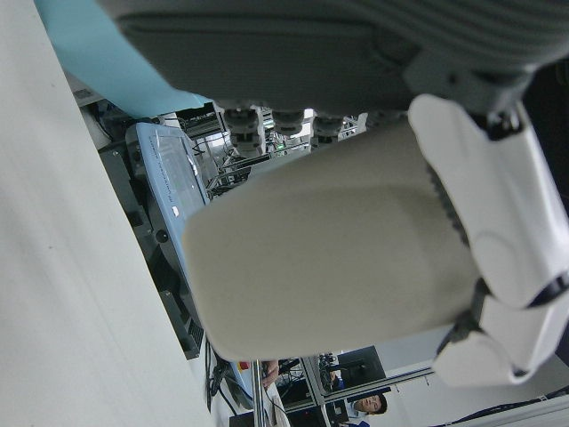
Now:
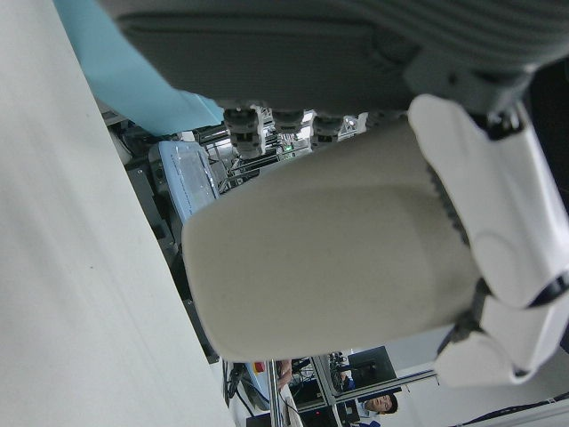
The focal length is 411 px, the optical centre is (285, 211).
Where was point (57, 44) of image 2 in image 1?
[19, 6]
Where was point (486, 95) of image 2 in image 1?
on the gripper
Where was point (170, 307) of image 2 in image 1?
[143, 297]
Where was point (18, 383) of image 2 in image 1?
out of view
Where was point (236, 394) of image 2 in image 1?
[218, 392]
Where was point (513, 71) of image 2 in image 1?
on the gripper
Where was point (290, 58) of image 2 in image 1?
on the gripper
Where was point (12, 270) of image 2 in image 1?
out of view
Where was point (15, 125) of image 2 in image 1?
out of view
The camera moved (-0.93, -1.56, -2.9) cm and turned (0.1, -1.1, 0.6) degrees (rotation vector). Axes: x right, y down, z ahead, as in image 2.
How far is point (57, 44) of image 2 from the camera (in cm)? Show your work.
Match in image 1: (19, 6)
Lens distortion: small
Corrected for the turn = (19, 6) rotated by (-0.1, 1.1, -0.6) degrees = (28, 12)
Disparity in y = 12 - 44 = -32 px
Pixels from centre = 12 - 211 = -199 px
Depth = (focal length · move down - pixels from centre · move ahead) / disparity = (411 · (-1.56) - (-199) · (-2.9)) / (-32) = (-641.16 - 577.1) / (-32) = -1218.26 / (-32) = 38.1 cm
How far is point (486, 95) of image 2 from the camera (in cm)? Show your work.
Match in image 1: it moves with the camera, so can't triangulate
Estimated depth ≈ 6.6 cm
